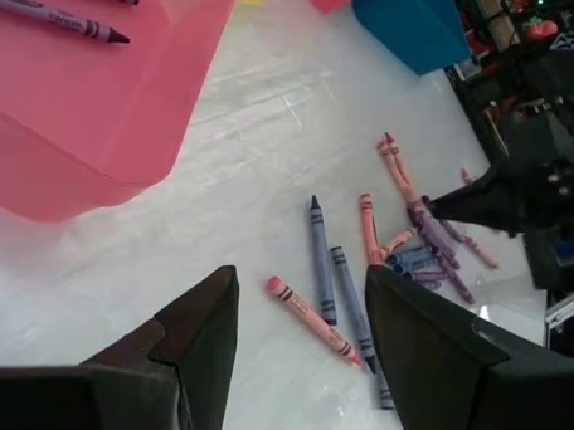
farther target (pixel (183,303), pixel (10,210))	Pixel (10,210)
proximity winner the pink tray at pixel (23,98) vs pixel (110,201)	Pixel (110,201)
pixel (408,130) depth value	526 millimetres
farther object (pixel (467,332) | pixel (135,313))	Pixel (135,313)
